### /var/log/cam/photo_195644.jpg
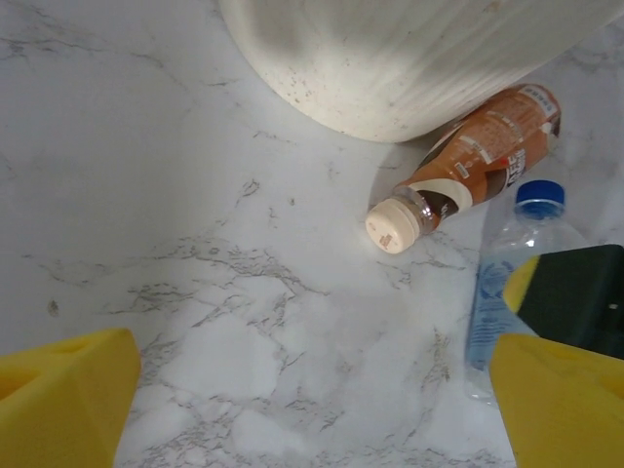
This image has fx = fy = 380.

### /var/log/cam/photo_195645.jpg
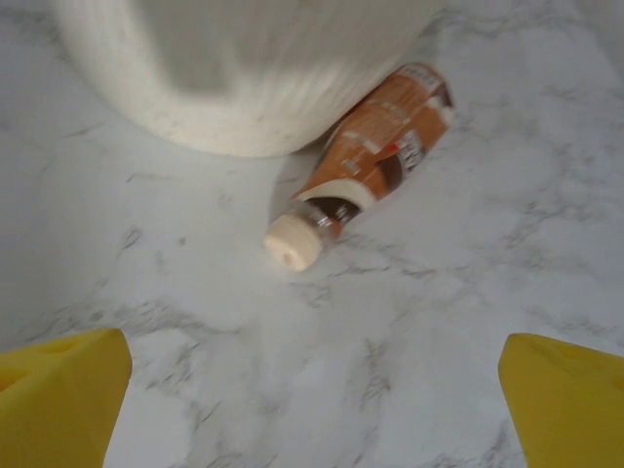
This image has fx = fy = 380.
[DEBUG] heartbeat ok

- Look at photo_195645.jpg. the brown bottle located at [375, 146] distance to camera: 22.8 centimeters
